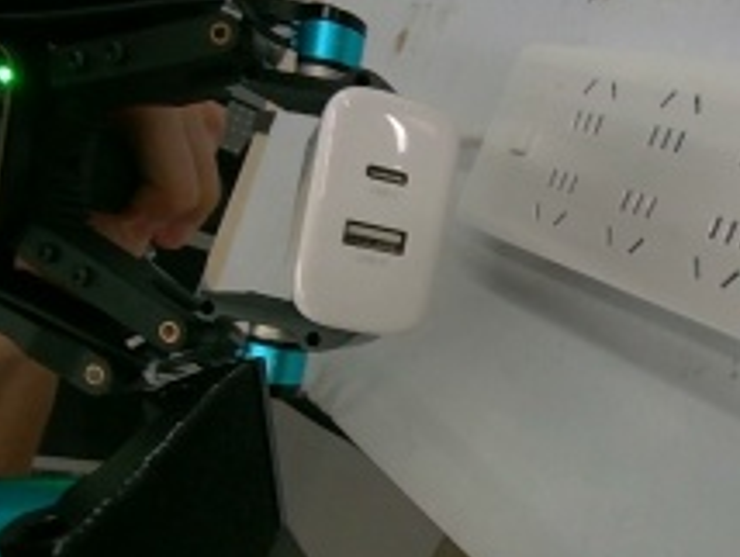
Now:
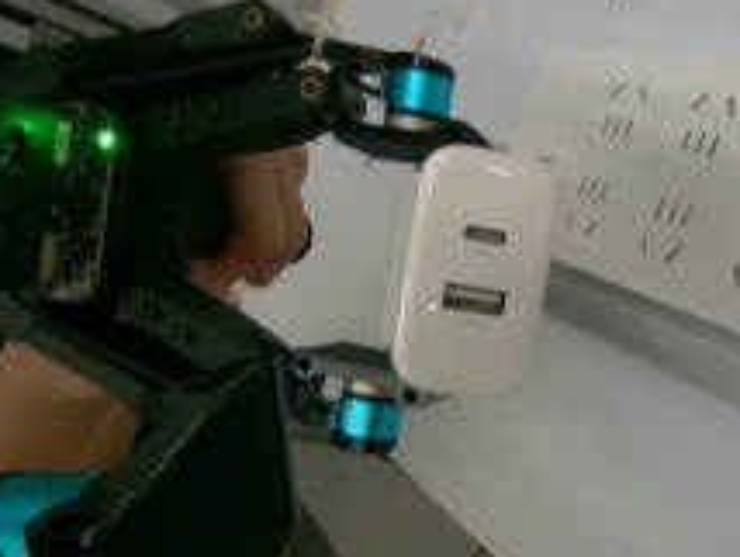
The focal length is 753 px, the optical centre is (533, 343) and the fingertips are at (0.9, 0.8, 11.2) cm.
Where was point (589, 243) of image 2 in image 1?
[557, 233]
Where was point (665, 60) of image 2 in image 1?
[637, 59]
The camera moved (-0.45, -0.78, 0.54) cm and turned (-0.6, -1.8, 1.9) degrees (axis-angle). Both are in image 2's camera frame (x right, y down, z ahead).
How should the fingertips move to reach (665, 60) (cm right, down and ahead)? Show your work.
In image 1: (637, 59)
Lens distortion: small
Without the rotation = (637, 59) rotated by (0.6, 1.8, -1.9) degrees = (652, 45)
Disparity in y = 45 - 60 = -15 px
Pixels from centre = 45 - 343 = -298 px
Depth = (focal length · move down - pixels from centre · move ahead) / disparity = (753 · (-0.78) - (-298) · 0.54) / (-15) = (-587.34 - (-160.92)) / (-15) = -426.42 / (-15) = 28.4 cm
Right of the camera = (x - centre x) · depth / focal length = (665 - 533) · 28.4 / 753 = 5.0 cm
Down from the camera = (y - centre y) · depth / focal length = (60 - 343) · 28.4 / 753 = -10.7 cm
Offset = (right, down, depth) - fingertips = (5.0, -10.7, 28.4) - (0.9, 0.8, 11.2) = (4.1, -11.5, 17.2) cm
Is that point where the fingertips would close? no
